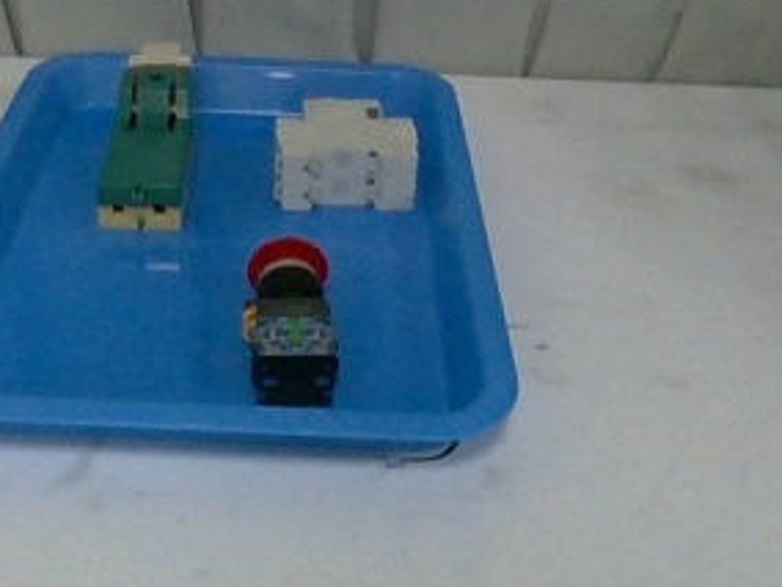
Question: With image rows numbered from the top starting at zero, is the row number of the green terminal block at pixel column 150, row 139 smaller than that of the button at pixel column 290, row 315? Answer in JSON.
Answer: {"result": "yes"}

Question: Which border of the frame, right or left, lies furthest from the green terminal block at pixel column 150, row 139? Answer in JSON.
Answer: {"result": "right"}

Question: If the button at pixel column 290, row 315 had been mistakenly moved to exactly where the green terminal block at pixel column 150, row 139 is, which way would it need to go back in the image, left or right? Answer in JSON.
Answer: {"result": "right"}

